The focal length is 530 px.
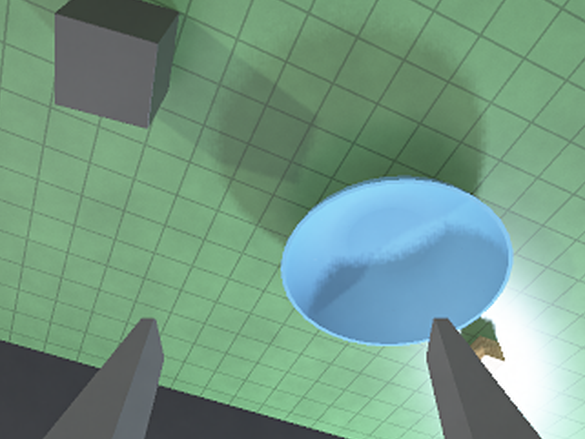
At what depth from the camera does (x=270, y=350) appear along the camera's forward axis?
52.5 cm

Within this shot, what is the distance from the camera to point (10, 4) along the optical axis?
329 mm

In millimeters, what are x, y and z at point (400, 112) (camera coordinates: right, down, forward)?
(73, -73, 359)

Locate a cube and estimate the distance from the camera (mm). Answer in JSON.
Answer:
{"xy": [113, 55], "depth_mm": 289}

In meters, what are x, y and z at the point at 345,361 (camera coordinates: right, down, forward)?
(0.053, 0.143, 0.530)

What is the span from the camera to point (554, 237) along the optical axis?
418mm

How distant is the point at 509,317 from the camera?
0.48 meters

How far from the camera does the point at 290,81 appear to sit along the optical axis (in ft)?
1.15

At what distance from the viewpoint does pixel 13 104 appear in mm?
371

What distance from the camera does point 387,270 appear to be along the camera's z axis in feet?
1.46

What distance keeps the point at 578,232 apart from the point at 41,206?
0.42 m

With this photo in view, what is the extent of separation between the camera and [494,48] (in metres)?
0.33

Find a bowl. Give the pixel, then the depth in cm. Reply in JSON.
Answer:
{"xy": [396, 261], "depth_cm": 43.7}

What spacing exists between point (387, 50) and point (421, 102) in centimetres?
4.4
